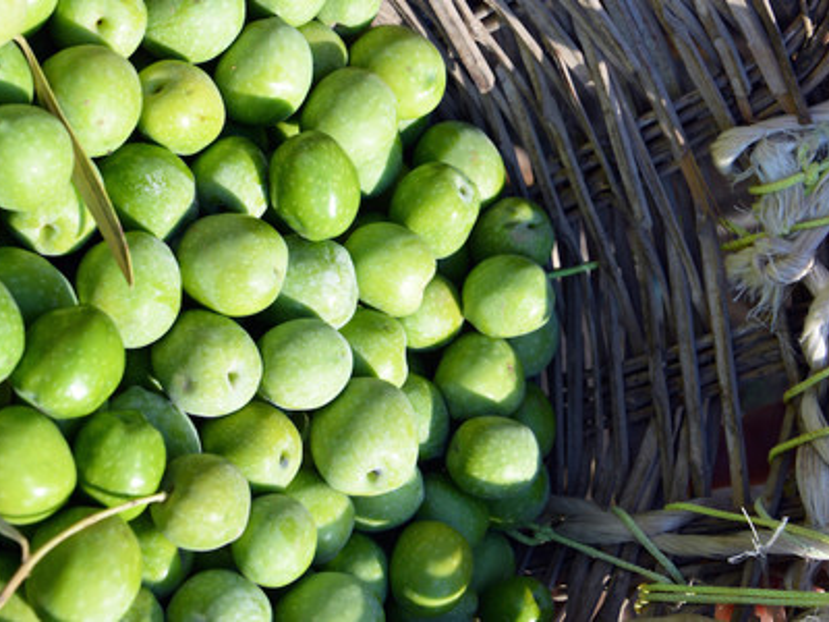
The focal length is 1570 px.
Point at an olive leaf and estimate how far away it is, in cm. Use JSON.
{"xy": [83, 171], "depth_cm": 35.1}
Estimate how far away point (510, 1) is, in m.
0.446
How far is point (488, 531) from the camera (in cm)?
43.3
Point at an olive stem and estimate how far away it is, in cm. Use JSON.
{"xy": [63, 538], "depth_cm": 32.7}
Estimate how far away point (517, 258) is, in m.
0.426
